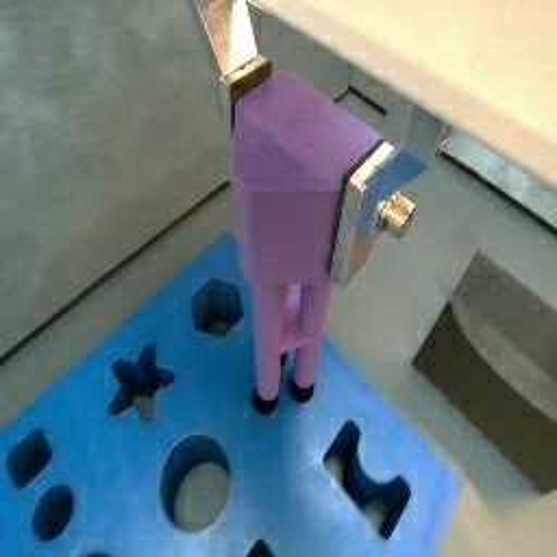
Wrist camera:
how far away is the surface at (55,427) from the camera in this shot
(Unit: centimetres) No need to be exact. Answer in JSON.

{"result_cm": 22}

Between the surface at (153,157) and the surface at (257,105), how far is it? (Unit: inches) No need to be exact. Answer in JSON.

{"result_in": 10}

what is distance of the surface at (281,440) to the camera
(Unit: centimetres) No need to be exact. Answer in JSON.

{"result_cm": 22}

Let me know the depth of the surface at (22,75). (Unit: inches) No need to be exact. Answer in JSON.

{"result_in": 11}

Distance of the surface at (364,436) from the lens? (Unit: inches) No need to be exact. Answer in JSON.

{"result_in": 9}

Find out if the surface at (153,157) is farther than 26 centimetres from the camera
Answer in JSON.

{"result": true}

